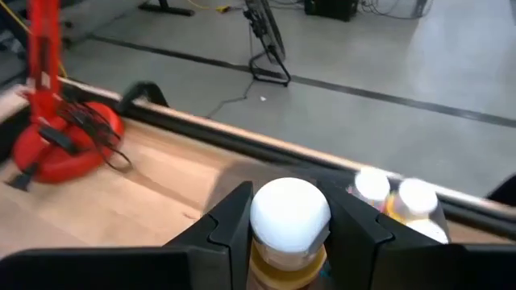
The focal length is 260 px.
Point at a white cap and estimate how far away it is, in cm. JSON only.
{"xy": [291, 214], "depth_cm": 8.9}
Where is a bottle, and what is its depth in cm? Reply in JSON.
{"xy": [369, 189], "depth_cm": 20.7}
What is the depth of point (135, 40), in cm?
244.1
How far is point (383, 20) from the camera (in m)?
2.37
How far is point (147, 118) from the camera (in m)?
0.43
